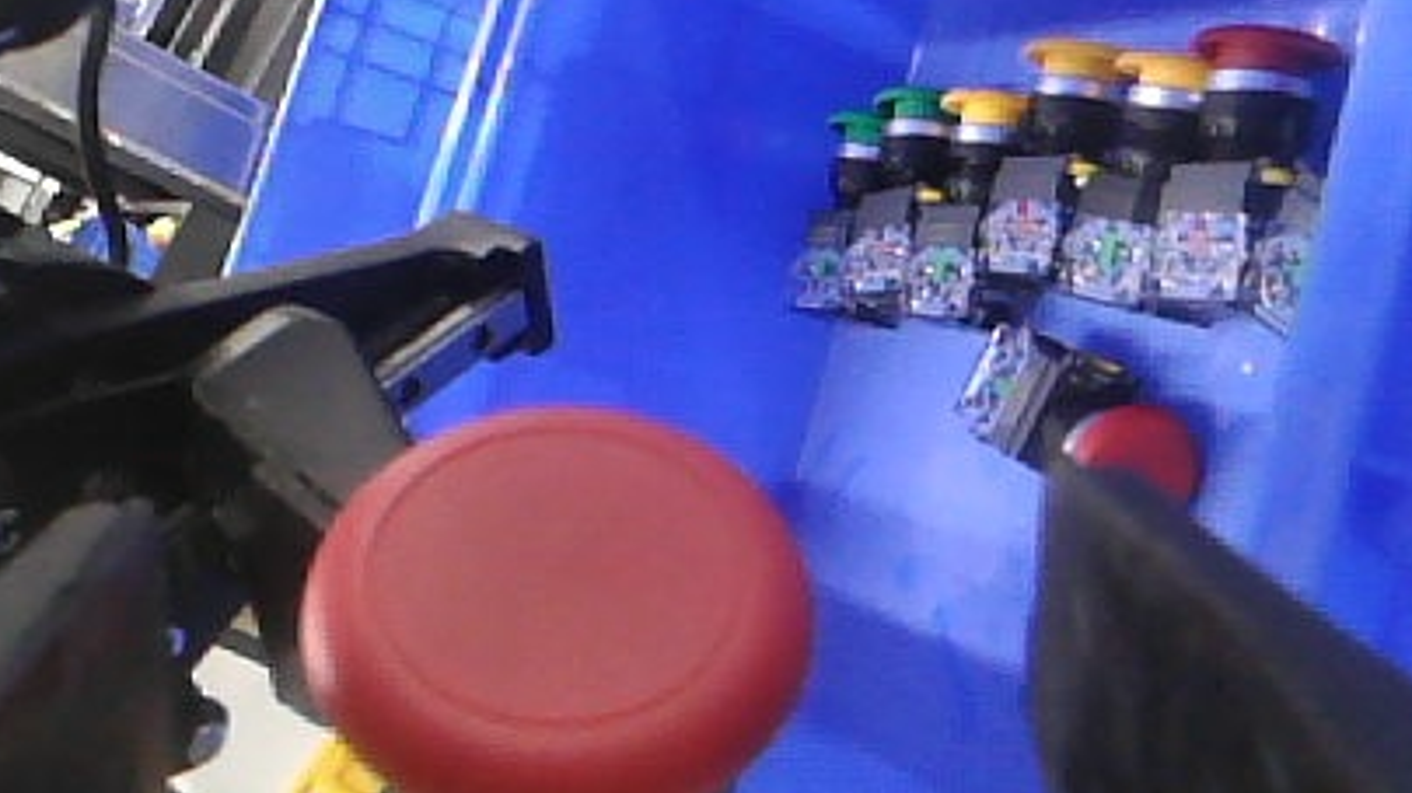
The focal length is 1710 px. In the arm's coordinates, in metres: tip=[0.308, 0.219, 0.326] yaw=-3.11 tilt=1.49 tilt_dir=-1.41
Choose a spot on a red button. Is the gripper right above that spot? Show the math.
Red button: at (560, 609)
Spot straight below the gripper: (679, 647)
Error right in the image ≈ -0.006 m
Error up in the image ≈ 0.005 m
Image right, in the arm's axes = (cos(yaw), sin(yaw)) = (cos(-3.11), sin(-3.11)) = (-1.000, -0.032)
Image up, in the arm's axes = (-sin(yaw), cos(yaw)) = (0.032, -1.000)
Move = error right × image right + error up × image up = -0.006 × (-1.000, -0.032) + 0.005 × (0.032, -1.000) = (0.006, -0.005) m
Goal = tip + move = (0.308, 0.219) + (0.006, -0.005) = (0.314, 0.214) m
Distance to move = √(0.006² + (-0.005)²) = 0.008 m
Lined up (within 0.02 m)? 0.008 < 0.02, so yes
